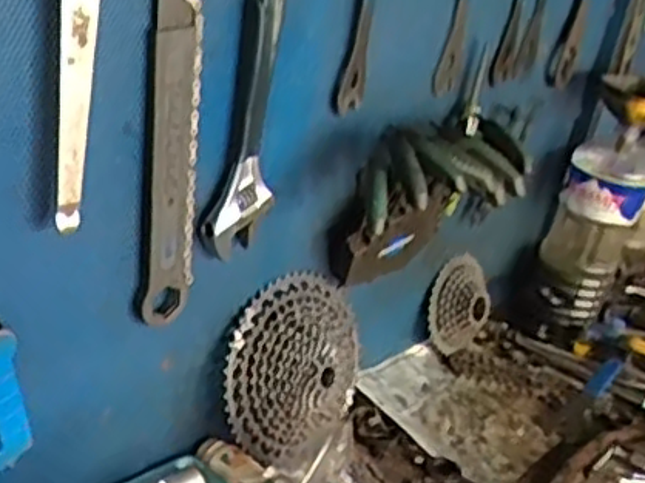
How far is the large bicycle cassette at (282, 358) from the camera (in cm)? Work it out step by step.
Endpoints: (292, 272), (292, 469)
Actual span: about 19.9 cm
Apparent span = 469 - 272 = 197 px
Focal length: about 890 px
Depth = focal length * actual span / apparent span = 890 * 19.9 / 197 = 89.9 cm
